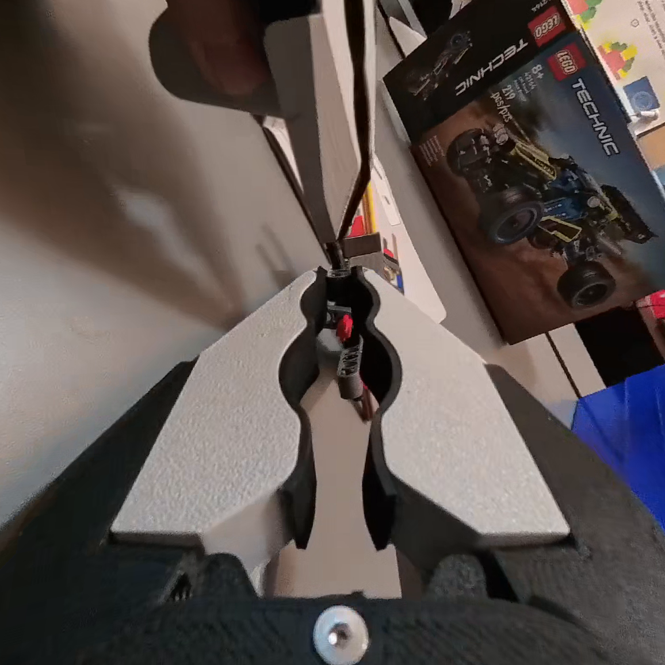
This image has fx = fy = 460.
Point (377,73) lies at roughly 16.0 inches from the camera.
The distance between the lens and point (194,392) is 3.5 inches.
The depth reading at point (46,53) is 5.9 inches.
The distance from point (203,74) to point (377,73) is 13.3 inches.
